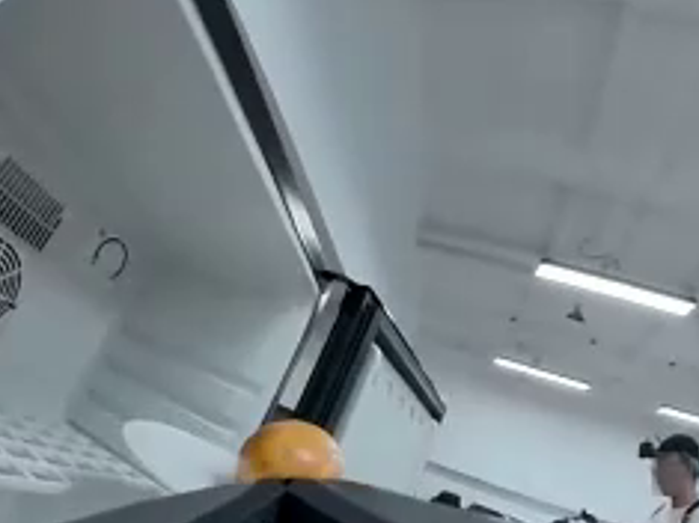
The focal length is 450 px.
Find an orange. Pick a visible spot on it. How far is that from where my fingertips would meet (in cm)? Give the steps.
Where the fingertips would meet: at (326, 473), depth ≈ 11.0 cm
Orange: at (290, 456), depth ≈ 27.7 cm
Ahead = object depth − fingertip depth = 27.7 − 11.0 = 16.7 cm
Right of the fingertips ≈ -1.2 cm
Down from the fingertips ≈ 6.9 cm
Total distance = √(ahead² + right² + down²) = √(16.7² + (-1.2)² + 6.9²) = 18.1 cm
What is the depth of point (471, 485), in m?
5.673
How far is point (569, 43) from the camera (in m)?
2.410
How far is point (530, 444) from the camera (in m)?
5.721
